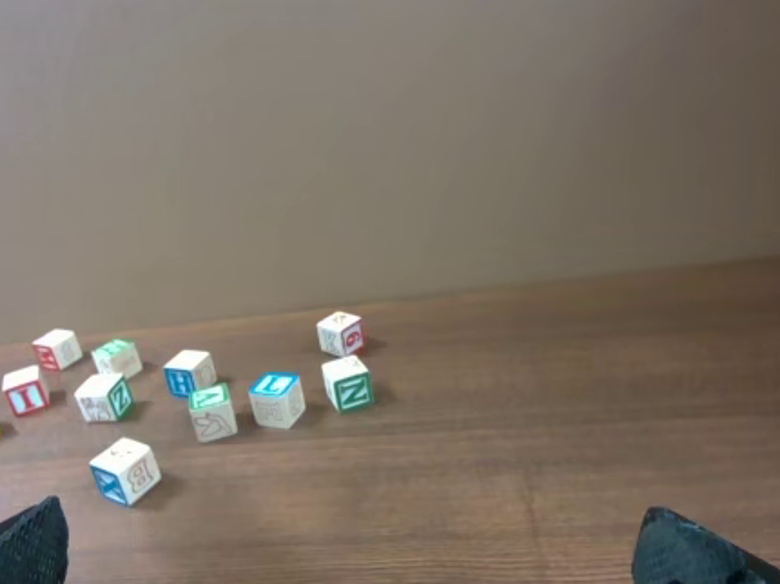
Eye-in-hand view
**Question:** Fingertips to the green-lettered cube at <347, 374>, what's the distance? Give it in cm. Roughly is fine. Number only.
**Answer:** 36

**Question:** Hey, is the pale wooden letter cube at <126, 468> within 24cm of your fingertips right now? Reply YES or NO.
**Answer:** NO

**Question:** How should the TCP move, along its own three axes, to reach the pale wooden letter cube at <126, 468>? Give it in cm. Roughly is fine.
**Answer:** 15 to the left, 18 down, 24 forward

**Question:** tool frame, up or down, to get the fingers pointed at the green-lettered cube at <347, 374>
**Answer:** down

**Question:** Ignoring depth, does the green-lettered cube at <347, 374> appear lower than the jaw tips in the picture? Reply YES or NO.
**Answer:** NO

